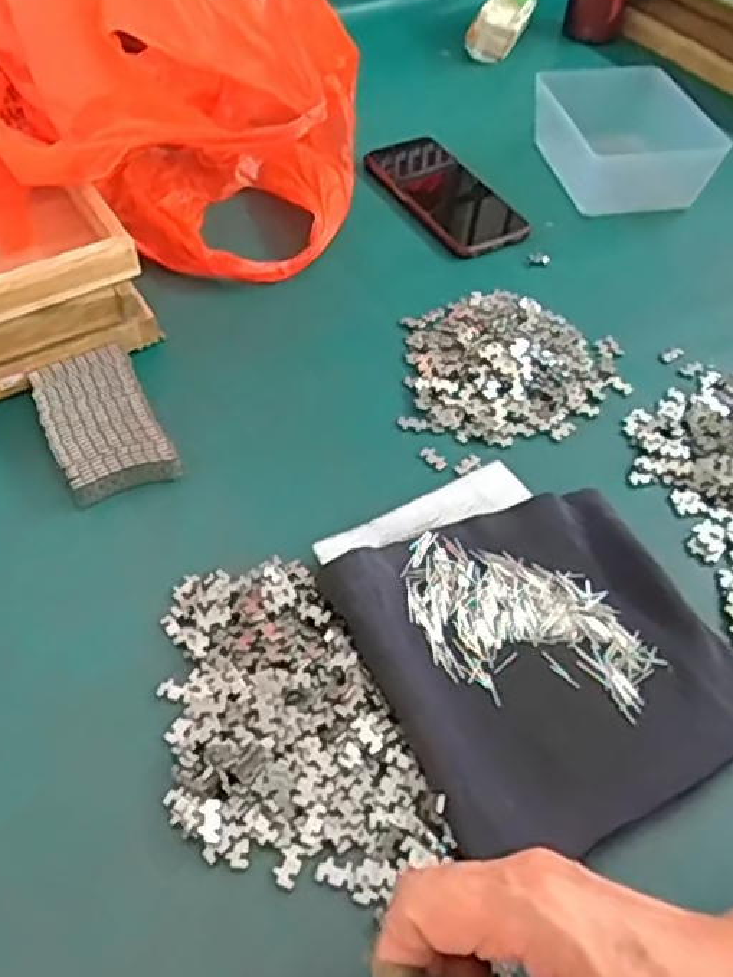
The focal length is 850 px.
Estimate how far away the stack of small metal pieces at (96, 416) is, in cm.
54.4
